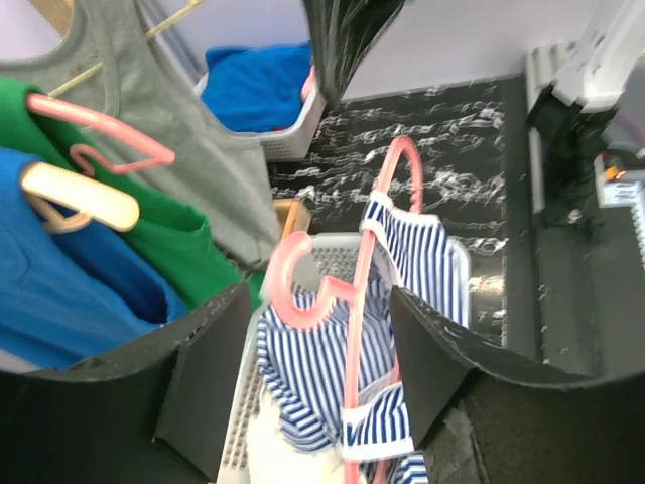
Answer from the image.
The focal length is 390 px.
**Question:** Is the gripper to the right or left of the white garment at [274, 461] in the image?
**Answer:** right

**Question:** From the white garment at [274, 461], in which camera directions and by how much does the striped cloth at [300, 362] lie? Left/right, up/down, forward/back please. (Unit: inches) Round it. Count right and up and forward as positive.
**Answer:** [1, 4, 1]

